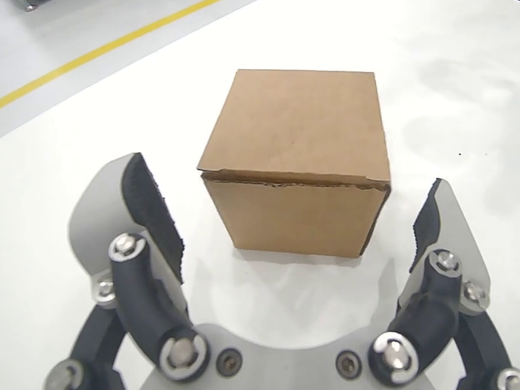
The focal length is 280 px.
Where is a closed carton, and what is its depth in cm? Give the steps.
Position in the image: (298, 165)
Edges: (200, 160), (389, 166)
Apparent size = √((389 − 200)² + (166 − 160)²) = 189 px
True size ≈ 8.3 cm
Distance from the camera = focal length × true size / apparent size = 280 × 8.3 / 189 = 12.3 cm
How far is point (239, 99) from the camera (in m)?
0.150
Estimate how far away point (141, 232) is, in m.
0.088
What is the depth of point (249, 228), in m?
0.160
